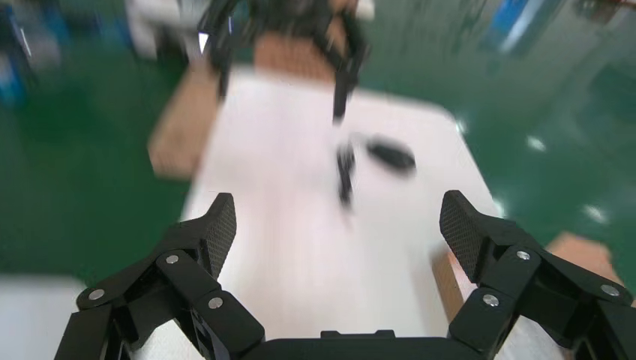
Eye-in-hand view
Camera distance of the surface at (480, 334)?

7.0 cm.

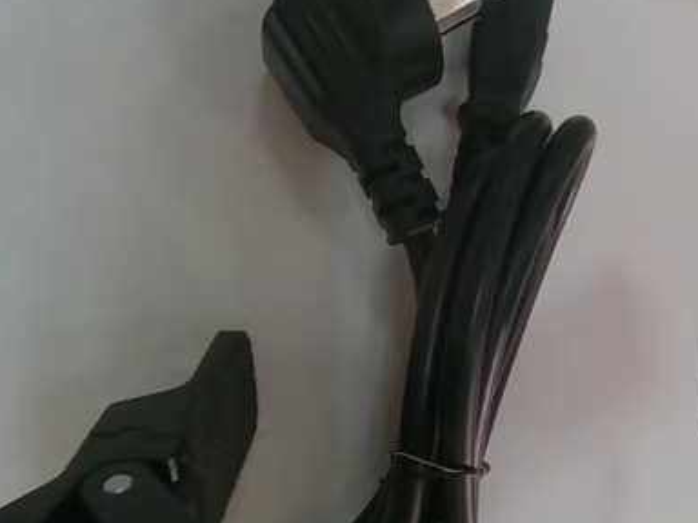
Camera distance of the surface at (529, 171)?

8.6 cm.

